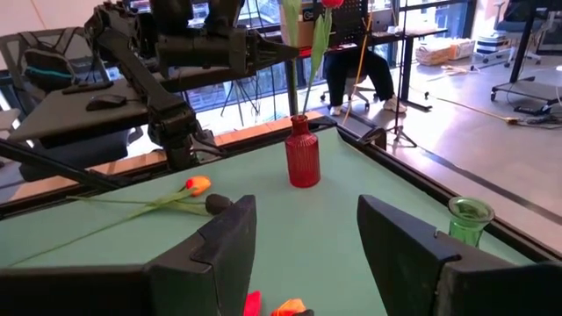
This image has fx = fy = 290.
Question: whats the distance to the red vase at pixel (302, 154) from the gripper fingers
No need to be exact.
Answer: Distance is 39cm.

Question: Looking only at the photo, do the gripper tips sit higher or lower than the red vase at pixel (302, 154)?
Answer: The gripper tips are lower in the photo.

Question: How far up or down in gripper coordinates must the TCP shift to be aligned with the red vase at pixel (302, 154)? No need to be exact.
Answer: It's 11cm down in the gripper's frame.

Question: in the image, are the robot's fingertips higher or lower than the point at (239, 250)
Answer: In the image, the robot's fingertips appear higher than the point at (239, 250).

